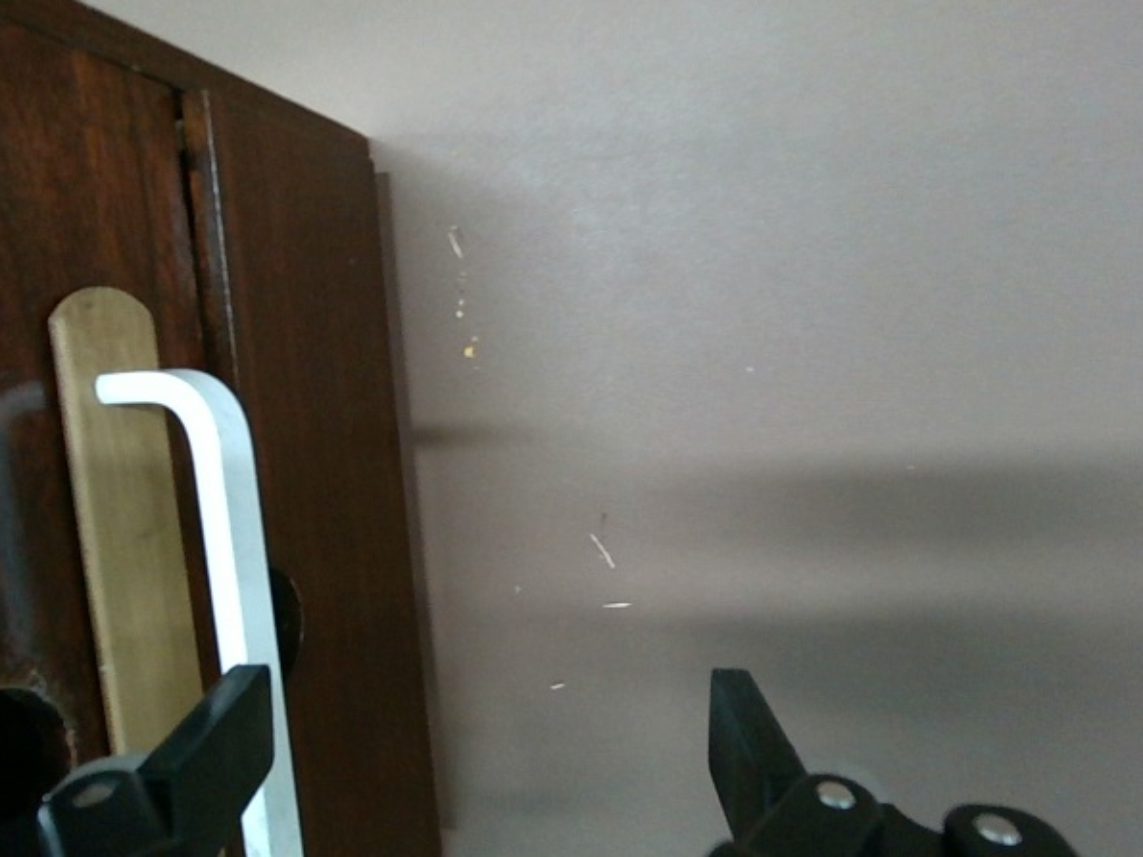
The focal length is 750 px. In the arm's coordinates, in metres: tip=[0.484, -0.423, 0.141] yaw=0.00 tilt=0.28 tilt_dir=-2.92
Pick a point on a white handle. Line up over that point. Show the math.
White handle: at (198, 400)
Where the gripper would land: (612, 502)
Error right in the picture ≈ -0.068 m
Error up in the picture ≈ 0.062 m
Picture right, in the arm's axes = (cos(yaw), sin(yaw)) = (cos(0.00), sin(0.00)) = (1.000, 0.000)
Picture up, in the arm's axes = (-sin(yaw), cos(yaw)) = (0.000, 1.000)
Move = error right × picture right + error up × picture up = -0.068 × (1.000, 0.000) + 0.062 × (0.000, 1.000) = (-0.068, 0.062) m
Target = tip + move = (0.484, -0.423) + (-0.068, 0.062) = (0.416, -0.361) m
Length of the move = √((-0.068)² + 0.062²) = 0.092 m
Lined up before moving (within 0.02 m)? 0.092 ≥ 0.02, so no
